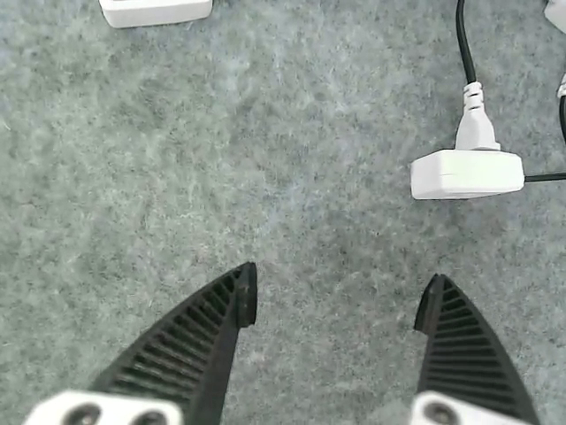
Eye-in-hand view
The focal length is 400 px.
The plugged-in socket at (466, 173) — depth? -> 7.6 in
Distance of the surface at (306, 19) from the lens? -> 8.3 in
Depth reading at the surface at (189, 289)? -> 7.7 in
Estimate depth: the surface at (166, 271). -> 7.6 in
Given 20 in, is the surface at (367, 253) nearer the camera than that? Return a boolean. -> True
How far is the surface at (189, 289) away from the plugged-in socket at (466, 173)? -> 5.7 in
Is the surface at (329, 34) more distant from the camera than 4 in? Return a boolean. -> True
